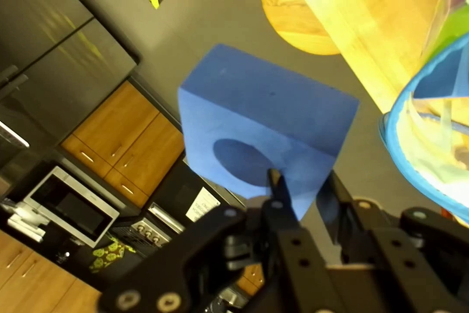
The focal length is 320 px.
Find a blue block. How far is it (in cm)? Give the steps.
Location: (267, 104)
Edges: (178, 96), (335, 162)
Size in pixels = √((335 - 178)² + (162 - 96)²) = 170 px
Real size ≈ 8.0 cm
Distance = focal length × real size / size in pixels = 320 × 8.0 / 170 = 15.1 cm
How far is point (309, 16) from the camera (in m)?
0.838
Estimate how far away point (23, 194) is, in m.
2.062
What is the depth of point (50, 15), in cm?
203.7
